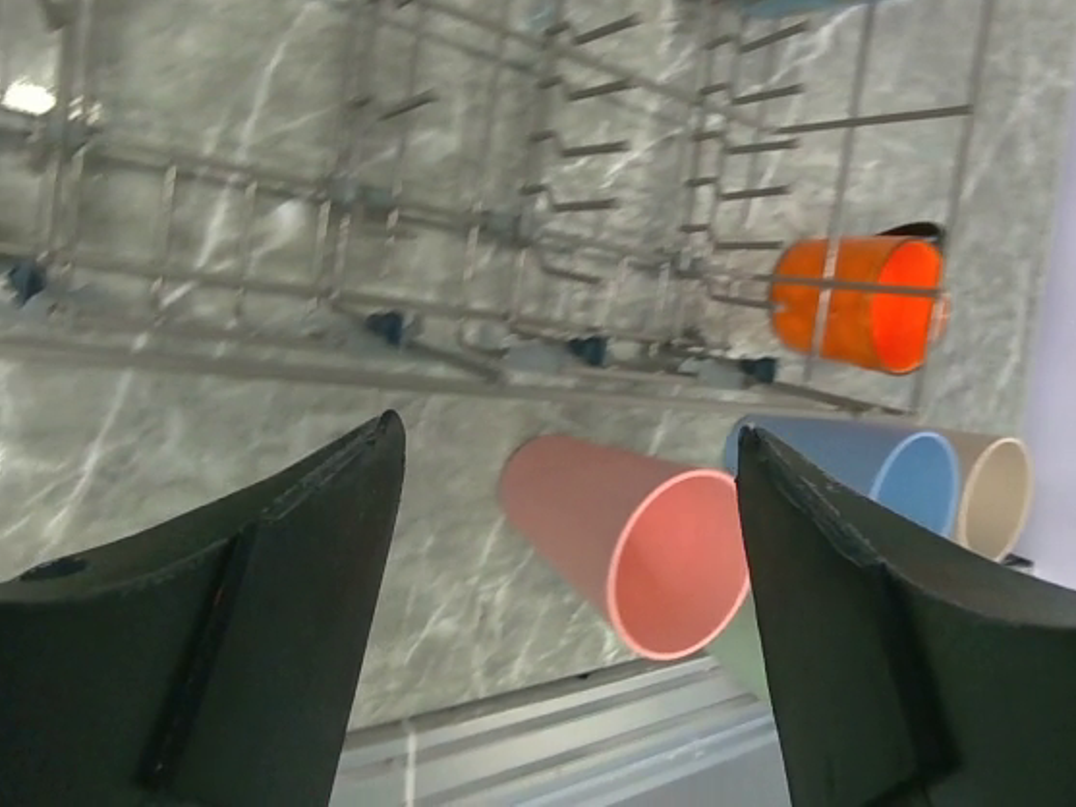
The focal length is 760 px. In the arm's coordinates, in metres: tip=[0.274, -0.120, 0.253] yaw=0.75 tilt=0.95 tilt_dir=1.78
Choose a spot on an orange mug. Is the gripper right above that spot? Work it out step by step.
Orange mug: pixel (883, 333)
Going straight down, the gripper lands at: (281, 335)
Error right in the picture ≈ 0.365 m
Error up in the picture ≈ -0.009 m
Picture right, in the arm's axes = (cos(yaw), sin(yaw)) = (cos(0.75), sin(0.75)) = (0.732, 0.682)
Picture up, in the arm's axes = (-sin(yaw), cos(yaw)) = (-0.682, 0.732)
Move = error right × picture right + error up × picture up = 0.365 × (0.732, 0.682) + (-0.009) × (-0.682, 0.732) = (0.273, 0.242) m
Target = tip + move = (0.274, -0.120) + (0.273, 0.242) = (0.547, 0.122) m
Length of the move = √(0.273² + 0.242²) = 0.365 m
Lined up (within 0.02 m)? 0.365 ≥ 0.02, so no
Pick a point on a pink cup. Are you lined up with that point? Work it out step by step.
Pink cup: pixel (669, 576)
Going straight down, the gripper lands at: (281, 335)
Error right in the picture ≈ 0.160 m
Error up in the picture ≈ -0.122 m
Picture right, in the arm's axes = (cos(yaw), sin(yaw)) = (cos(0.75), sin(0.75)) = (0.732, 0.682)
Picture up, in the arm's axes = (-sin(yaw), cos(yaw)) = (-0.682, 0.732)
Move = error right × picture right + error up × picture up = 0.160 × (0.732, 0.682) + (-0.122) × (-0.682, 0.732) = (0.200, 0.020) m
Target = tip + move = (0.274, -0.120) + (0.200, 0.020) = (0.474, -0.100) m
Length of the move = √(0.200² + 0.020²) = 0.201 m
Lined up (within 0.02 m)? 0.201 ≥ 0.02, so no
